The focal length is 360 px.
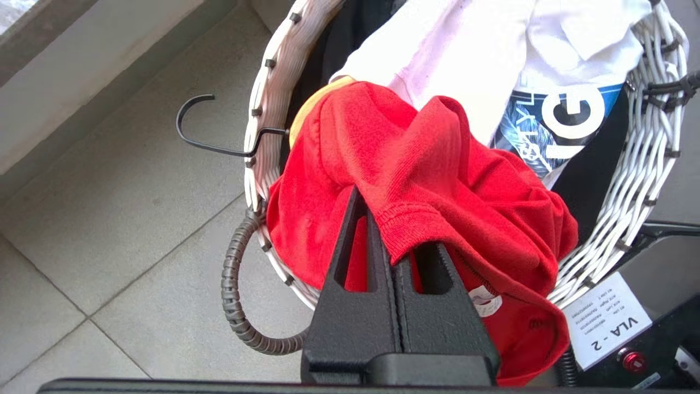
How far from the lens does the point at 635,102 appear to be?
0.308 m

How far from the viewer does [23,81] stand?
0.364 m

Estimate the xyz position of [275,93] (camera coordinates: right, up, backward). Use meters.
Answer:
(-0.062, 0.093, -0.302)

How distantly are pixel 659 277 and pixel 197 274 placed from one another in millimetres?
684

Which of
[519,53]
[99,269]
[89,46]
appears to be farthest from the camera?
[99,269]

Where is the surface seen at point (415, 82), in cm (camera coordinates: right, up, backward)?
(5.5, 9.8, -28.9)

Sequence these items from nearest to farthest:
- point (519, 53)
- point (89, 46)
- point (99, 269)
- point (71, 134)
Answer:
point (519, 53) < point (89, 46) < point (71, 134) < point (99, 269)

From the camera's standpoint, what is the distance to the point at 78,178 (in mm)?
595

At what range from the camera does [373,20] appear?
0.315 meters

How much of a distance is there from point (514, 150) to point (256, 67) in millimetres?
454

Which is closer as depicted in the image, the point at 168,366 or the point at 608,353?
the point at 608,353

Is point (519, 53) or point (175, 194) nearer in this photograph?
point (519, 53)

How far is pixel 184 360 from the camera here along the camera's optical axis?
26.82 inches

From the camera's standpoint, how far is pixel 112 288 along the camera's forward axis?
643mm

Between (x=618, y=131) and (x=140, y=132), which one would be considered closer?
(x=618, y=131)

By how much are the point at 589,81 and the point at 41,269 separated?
84.0cm

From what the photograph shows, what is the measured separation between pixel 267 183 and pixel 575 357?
41.9 centimetres

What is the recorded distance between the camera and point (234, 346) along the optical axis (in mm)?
678

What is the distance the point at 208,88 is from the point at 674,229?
2.189ft

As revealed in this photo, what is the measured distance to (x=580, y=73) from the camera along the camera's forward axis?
27.8cm

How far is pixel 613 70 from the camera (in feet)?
0.894

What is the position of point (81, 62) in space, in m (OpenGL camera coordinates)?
(-0.302, 0.159, -0.399)

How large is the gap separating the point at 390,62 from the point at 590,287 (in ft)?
0.855
